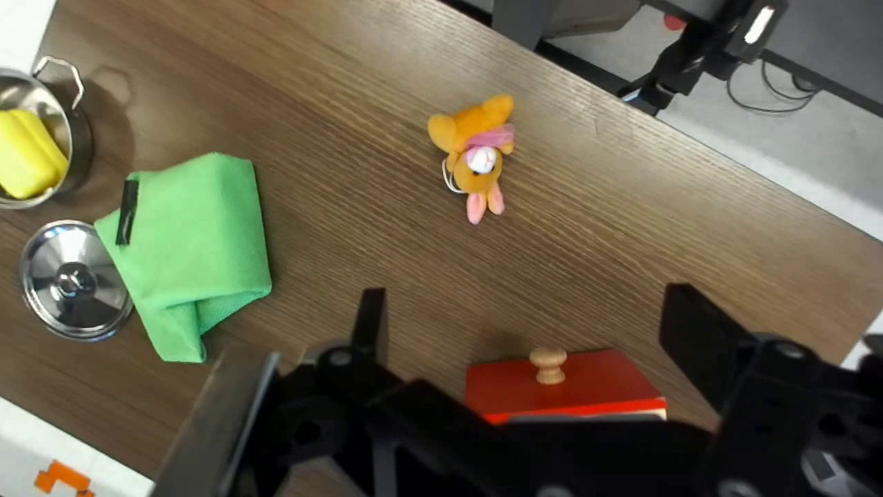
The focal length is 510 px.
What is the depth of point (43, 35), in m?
0.385
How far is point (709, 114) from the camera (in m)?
1.183
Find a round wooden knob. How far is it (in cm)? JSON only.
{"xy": [547, 357], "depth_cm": 34.4}
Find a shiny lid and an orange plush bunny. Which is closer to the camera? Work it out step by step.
Shiny lid: at (78, 299), depth ~ 41.2 cm
Orange plush bunny: at (473, 135), depth ~ 33.9 cm
Comparison: 33.9 < 41.2
Closer: orange plush bunny
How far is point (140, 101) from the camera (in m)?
0.385
